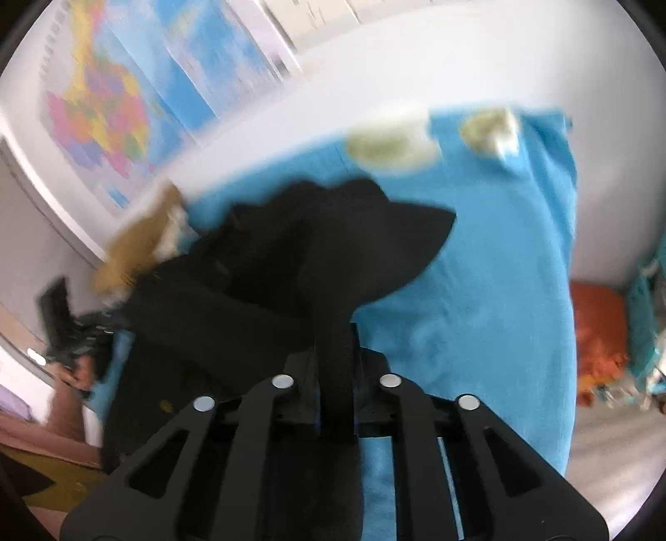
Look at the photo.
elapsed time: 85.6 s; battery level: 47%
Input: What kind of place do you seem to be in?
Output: I seem to be indoors, in a room with pale walls.
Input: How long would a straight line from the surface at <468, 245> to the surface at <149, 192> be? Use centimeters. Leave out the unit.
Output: 71.8
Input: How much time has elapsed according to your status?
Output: The elapsed time is 85.6 s.
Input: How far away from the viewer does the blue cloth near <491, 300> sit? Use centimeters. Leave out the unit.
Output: 13.6
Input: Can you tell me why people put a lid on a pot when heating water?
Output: A lid keeps the heat in, so the water boils faster.
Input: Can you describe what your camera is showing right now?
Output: A black gripper is in front of a crumpled black garment and a bright blue cloth, with a colourful map on the pale wall behind and a person's hand near a dark device on the left.
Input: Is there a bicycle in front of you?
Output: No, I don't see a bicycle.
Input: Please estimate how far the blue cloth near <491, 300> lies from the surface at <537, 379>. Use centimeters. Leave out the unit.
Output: 5.9
